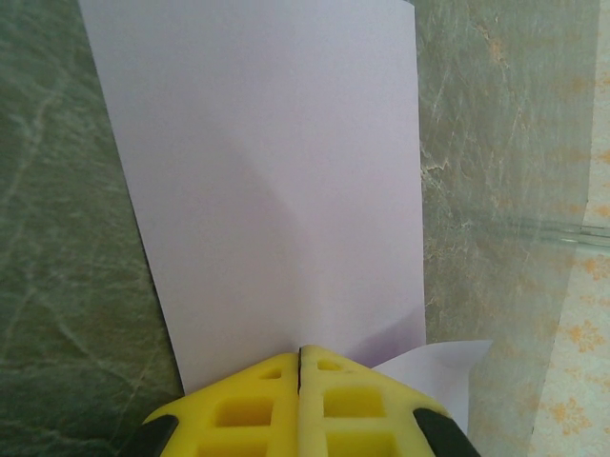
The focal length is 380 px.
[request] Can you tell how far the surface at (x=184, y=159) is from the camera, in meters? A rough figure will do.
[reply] ~0.07 meters
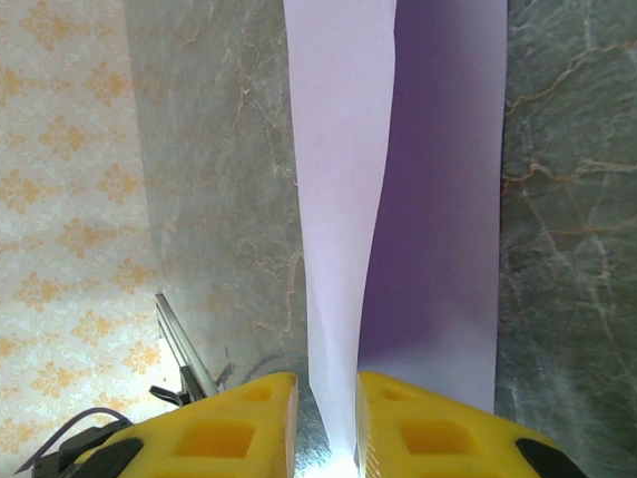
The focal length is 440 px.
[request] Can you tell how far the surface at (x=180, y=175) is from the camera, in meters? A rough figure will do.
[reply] ~0.40 meters
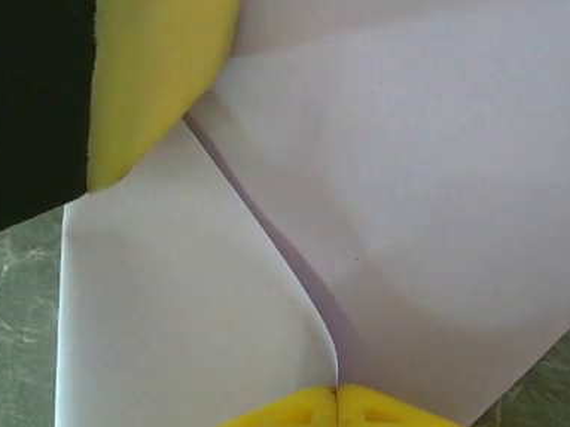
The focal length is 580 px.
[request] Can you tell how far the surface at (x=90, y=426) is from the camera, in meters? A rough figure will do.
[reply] ~0.11 meters
